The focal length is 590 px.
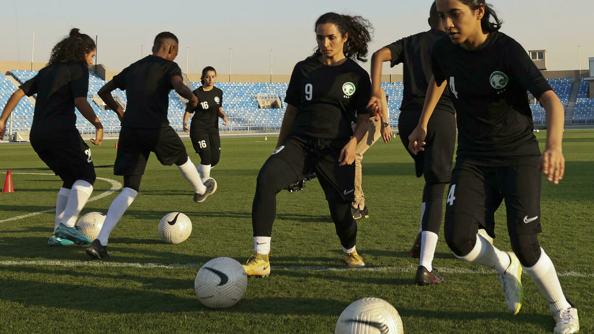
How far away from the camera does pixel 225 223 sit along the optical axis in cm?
730

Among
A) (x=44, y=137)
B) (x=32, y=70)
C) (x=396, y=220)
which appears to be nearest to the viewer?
(x=44, y=137)

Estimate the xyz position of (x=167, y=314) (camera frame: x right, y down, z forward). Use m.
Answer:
(-0.84, 0.95, 3.80)

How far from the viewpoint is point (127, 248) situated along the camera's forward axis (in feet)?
19.2

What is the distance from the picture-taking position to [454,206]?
11.6 ft

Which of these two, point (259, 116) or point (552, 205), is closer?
point (552, 205)

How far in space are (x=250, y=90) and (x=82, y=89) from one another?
6836 cm

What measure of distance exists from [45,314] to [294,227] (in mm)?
3580

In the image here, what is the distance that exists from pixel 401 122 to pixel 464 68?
1481mm

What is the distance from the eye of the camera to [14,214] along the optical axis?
8229 millimetres

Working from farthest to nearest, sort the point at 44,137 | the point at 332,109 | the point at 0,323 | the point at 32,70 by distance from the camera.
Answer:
the point at 32,70 → the point at 44,137 → the point at 332,109 → the point at 0,323

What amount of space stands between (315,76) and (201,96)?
6643mm

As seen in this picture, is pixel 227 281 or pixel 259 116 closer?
pixel 227 281

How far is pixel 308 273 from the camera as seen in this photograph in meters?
4.78

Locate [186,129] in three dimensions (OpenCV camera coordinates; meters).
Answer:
(-2.30, -0.79, 12.18)

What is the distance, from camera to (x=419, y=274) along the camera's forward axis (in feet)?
14.4

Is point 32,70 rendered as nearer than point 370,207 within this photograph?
No

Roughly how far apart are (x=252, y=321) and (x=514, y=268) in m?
1.71

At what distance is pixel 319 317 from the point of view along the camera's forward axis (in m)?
3.70

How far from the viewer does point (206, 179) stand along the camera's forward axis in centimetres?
1073

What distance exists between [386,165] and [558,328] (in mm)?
13402

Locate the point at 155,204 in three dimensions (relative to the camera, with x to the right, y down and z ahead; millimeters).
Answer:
(-2200, 592, 9159)

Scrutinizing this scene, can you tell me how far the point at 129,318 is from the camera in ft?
12.2
